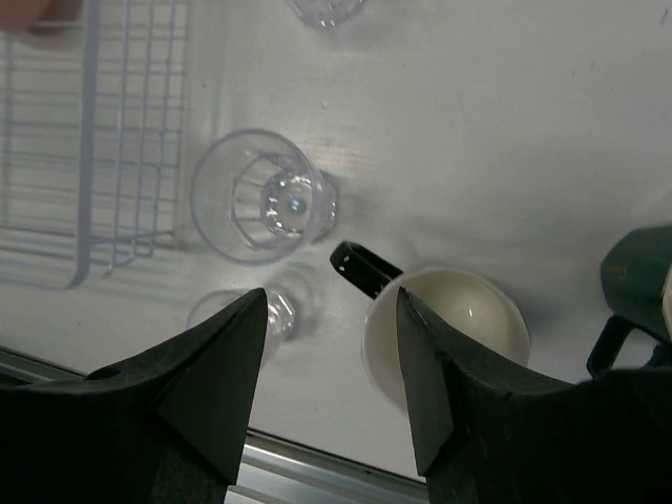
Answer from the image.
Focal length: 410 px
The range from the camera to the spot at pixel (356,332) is thirteen inches.
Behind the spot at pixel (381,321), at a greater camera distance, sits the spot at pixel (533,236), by three inches.
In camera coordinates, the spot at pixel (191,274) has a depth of fourteen inches.
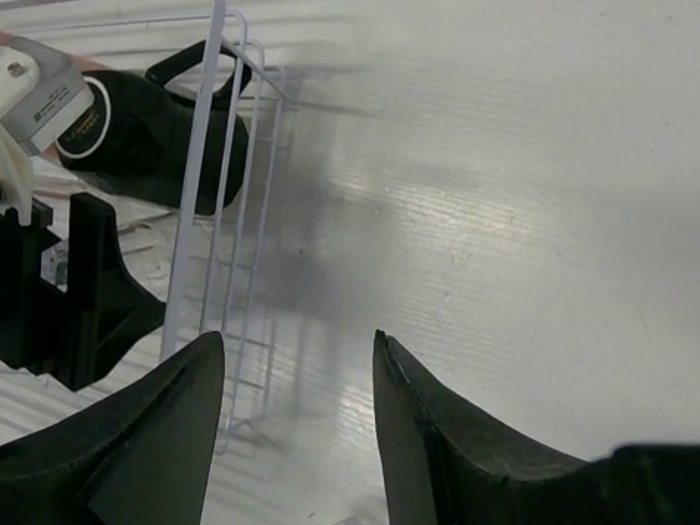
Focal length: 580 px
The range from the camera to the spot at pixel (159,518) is four inches.
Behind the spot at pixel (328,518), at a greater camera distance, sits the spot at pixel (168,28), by four inches.
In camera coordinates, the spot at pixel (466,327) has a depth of fourteen inches.
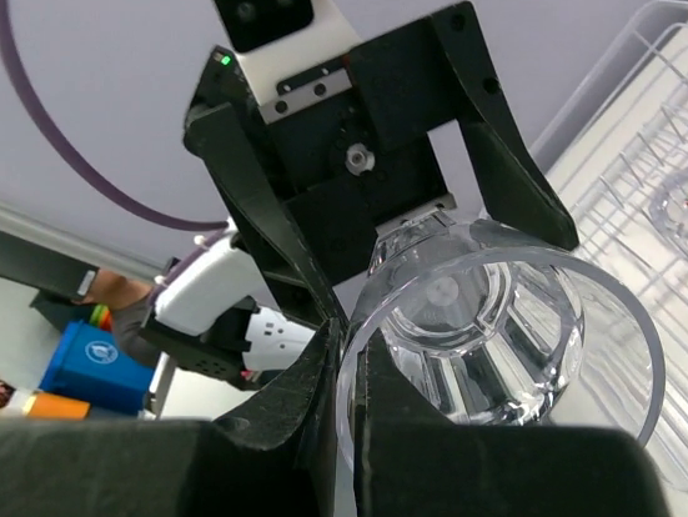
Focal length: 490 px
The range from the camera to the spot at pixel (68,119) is twenty-six inches.
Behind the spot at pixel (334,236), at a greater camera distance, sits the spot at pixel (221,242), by seven inches.
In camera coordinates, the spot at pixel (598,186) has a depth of twenty-five inches.
